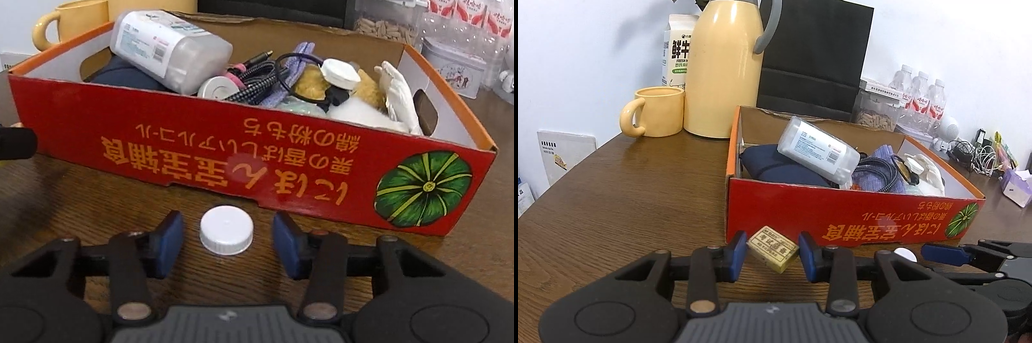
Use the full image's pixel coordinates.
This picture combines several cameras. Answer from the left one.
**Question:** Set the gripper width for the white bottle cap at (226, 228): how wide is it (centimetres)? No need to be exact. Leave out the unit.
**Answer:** 3

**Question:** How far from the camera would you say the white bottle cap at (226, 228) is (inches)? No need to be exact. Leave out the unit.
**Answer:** 7

